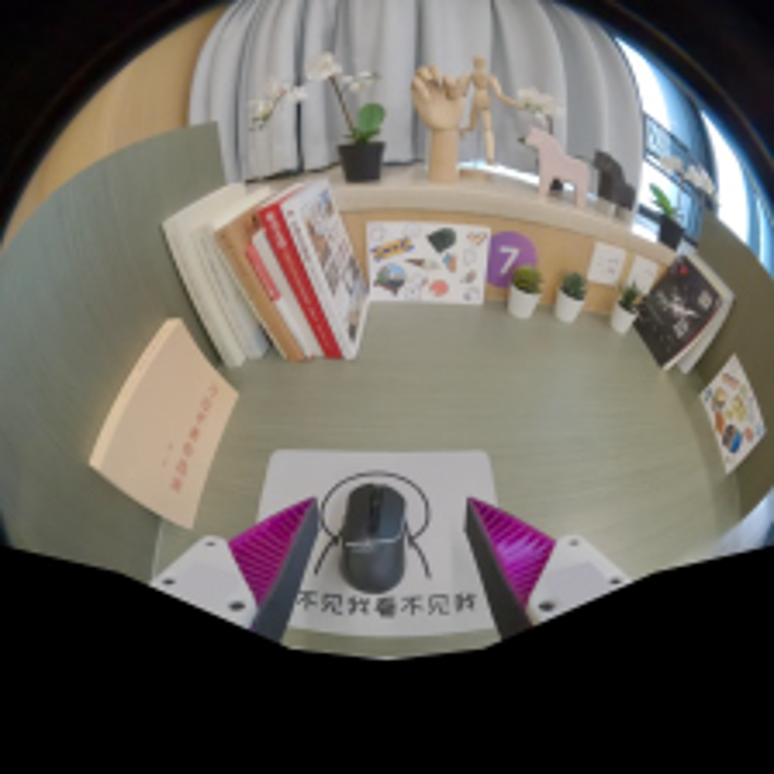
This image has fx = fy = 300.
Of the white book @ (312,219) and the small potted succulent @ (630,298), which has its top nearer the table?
the small potted succulent
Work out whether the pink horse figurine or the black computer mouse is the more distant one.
the pink horse figurine
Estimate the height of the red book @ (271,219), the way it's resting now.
about 22.9 cm
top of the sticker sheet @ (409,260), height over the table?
about 13.5 cm
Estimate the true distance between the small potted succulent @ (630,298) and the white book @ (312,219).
about 59.2 cm
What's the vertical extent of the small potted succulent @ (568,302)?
about 9.2 cm
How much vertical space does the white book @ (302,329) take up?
about 19.2 cm
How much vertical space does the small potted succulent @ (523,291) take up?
about 8.9 cm
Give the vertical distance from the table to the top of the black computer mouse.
about 4.3 cm
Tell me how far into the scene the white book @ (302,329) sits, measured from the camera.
about 40.3 cm
